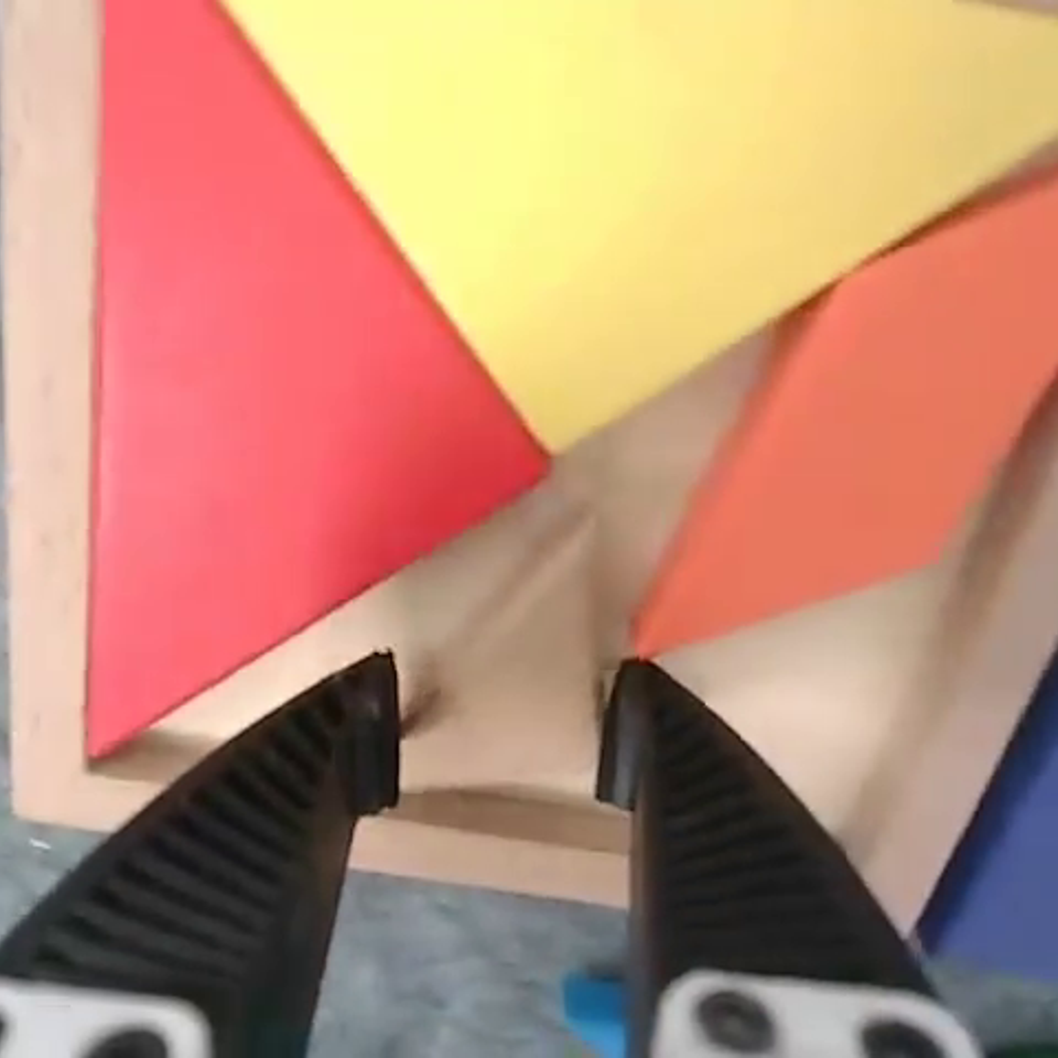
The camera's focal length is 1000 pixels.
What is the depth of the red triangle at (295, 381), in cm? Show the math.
True span ≈ 4.3 cm
Opposite edges: (95, 377), (492, 385)
Span in pixels = √((492 − 95)² + (385 − 377)²) = 397 px
Distance = focal length × true span ÷ span in pixels = 1000 × 4.3 ÷ 397 = 10.8 cm
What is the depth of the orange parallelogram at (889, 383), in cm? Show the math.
True span ≈ 2.8 cm
Opposite edges: (792, 320), (1003, 457)
Span in pixels = √((1003 − 792)² + (457 − 320)²) = 252 px
Distance = focal length × true span ÷ span in pixels = 1000 × 2.8 ÷ 252 = 11.1 cm
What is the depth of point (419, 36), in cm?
9.1
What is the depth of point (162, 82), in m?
0.10
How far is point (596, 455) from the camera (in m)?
0.12
